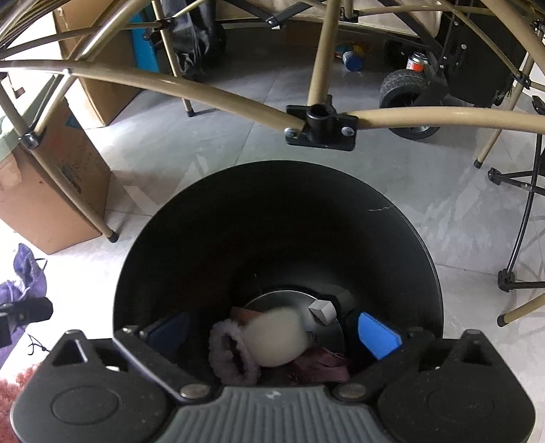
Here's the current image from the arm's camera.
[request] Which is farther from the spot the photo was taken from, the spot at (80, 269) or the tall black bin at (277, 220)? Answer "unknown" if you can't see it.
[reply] the spot at (80, 269)
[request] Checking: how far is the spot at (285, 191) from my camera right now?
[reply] approx. 22.6 centimeters
